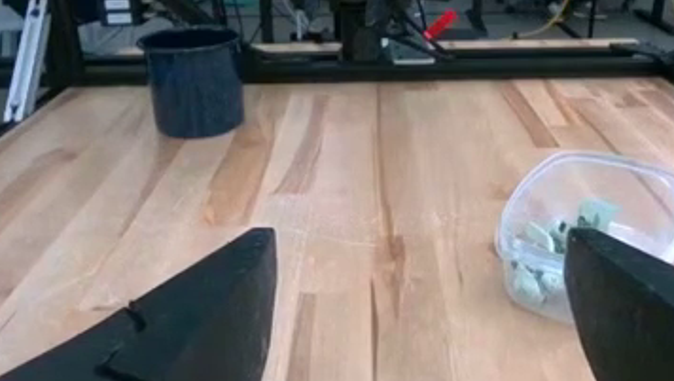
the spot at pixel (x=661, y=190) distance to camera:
18.2 inches.
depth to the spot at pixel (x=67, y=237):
17.8 inches.
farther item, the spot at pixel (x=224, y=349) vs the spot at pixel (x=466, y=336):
The spot at pixel (x=466, y=336).
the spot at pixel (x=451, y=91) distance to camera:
27.3 inches.
